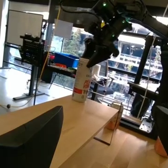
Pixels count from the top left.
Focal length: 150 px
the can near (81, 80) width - 5 centimeters.
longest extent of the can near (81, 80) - 15 centimeters.
